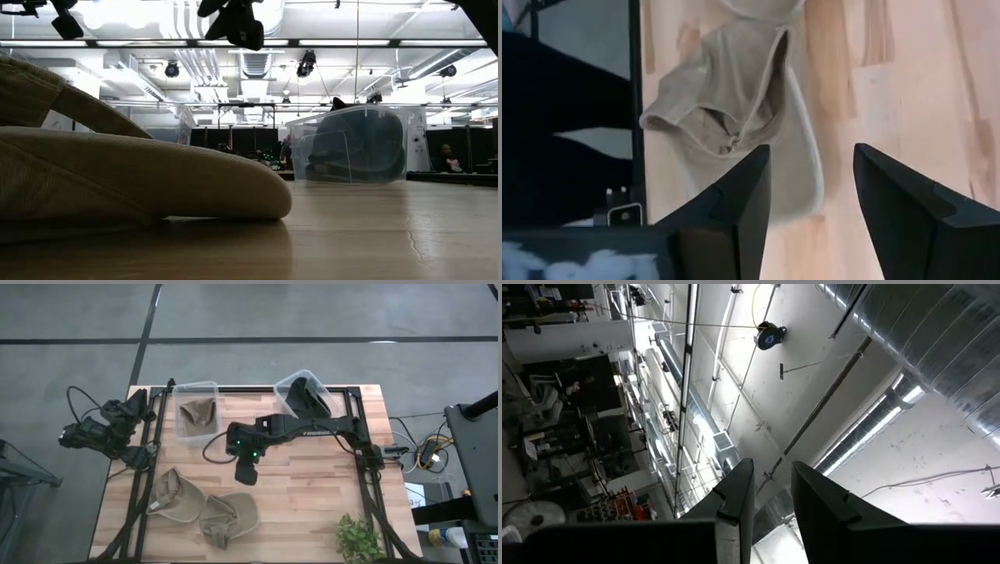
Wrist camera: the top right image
### Looking at this frame, how far are the fingertips from the crumpled hat at pixel [811, 156]?
Approx. 21cm

